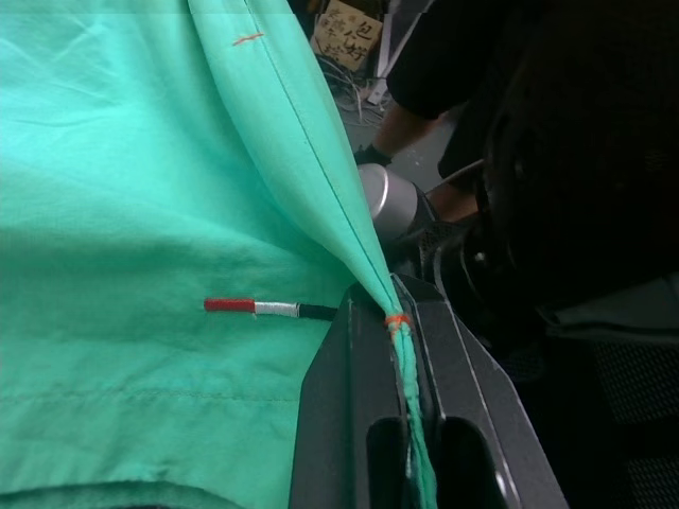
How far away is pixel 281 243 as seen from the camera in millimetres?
106

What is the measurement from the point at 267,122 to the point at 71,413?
7.5cm

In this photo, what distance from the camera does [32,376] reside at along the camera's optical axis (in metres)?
0.087

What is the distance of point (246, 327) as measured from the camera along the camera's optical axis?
4.03 inches

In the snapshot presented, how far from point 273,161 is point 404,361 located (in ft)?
0.166

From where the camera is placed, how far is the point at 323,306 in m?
0.104

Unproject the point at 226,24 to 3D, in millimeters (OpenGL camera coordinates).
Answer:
(-30, 60, -109)

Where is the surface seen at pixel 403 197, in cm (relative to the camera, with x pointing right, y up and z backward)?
(5.9, 5.1, -38.3)

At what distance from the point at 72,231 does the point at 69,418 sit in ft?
0.129

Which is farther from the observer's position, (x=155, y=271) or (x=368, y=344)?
(x=155, y=271)

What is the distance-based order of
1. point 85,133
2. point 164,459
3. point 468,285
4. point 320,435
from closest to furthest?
point 320,435 < point 164,459 < point 85,133 < point 468,285

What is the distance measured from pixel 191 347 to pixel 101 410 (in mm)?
22

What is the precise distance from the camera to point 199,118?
118mm

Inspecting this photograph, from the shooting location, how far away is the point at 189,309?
0.099 meters

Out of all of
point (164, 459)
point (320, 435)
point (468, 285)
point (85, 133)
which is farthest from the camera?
point (468, 285)

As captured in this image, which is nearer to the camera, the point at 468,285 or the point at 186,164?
the point at 186,164

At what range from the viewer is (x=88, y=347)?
9.3cm

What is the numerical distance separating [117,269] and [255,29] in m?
0.069

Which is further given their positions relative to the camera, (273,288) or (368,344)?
(273,288)

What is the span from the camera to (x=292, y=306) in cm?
10.3

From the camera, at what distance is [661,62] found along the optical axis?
11.4 cm

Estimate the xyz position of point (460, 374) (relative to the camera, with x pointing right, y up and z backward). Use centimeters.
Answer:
(1.9, -1.9, -6.5)
